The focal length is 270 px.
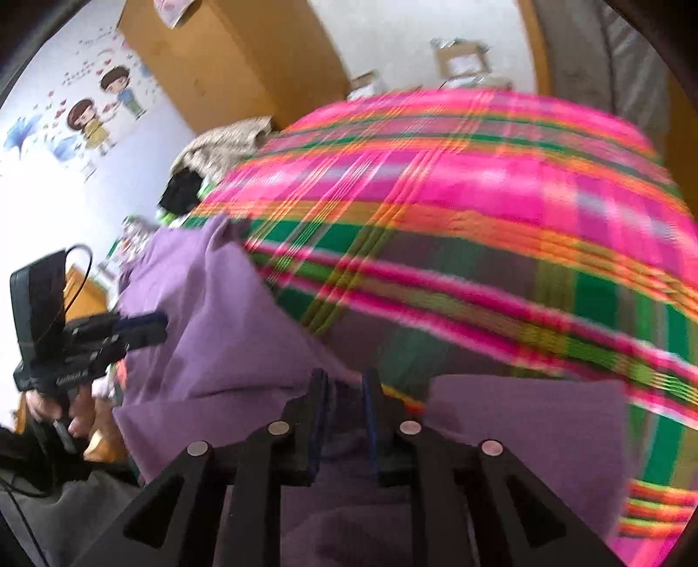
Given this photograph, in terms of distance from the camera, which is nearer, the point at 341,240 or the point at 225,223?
the point at 341,240

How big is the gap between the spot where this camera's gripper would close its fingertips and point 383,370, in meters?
0.024

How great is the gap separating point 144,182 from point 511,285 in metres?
1.774

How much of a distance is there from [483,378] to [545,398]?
0.035m

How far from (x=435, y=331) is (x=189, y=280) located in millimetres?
243

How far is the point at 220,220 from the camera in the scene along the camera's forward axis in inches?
10.94

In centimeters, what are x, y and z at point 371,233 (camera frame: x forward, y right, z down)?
(20.7, 2.0, -5.8)

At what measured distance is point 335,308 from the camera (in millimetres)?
180

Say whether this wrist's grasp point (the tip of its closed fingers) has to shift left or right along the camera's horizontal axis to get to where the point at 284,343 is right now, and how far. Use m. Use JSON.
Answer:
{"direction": "left", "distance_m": 0.037}

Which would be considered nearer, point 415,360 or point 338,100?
point 415,360

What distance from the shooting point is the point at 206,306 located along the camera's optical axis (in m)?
0.206

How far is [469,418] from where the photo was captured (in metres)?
0.107

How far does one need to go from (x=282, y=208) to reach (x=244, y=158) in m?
0.808

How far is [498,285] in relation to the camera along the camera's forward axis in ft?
0.464

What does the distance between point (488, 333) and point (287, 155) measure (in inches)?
16.95

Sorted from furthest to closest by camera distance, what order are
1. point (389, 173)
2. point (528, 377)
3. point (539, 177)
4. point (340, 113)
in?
point (340, 113)
point (389, 173)
point (539, 177)
point (528, 377)

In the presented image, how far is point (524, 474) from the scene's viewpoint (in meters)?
0.049

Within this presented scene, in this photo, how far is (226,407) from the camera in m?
0.149

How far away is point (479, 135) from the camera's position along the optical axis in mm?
237

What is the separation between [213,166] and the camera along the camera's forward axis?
2.549ft

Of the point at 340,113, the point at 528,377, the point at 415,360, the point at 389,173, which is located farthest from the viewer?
the point at 340,113

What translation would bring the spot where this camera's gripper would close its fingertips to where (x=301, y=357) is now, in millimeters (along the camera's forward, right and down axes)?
(14, -26, -8)

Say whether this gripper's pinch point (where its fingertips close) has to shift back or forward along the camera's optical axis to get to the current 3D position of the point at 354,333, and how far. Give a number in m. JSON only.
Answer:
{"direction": "forward", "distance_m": 0.034}

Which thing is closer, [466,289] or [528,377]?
[528,377]

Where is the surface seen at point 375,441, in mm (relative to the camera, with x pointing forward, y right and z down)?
(73, 9, 41)

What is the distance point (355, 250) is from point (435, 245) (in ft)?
0.202

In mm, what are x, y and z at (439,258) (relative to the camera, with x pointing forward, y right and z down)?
(169, 62, -32)
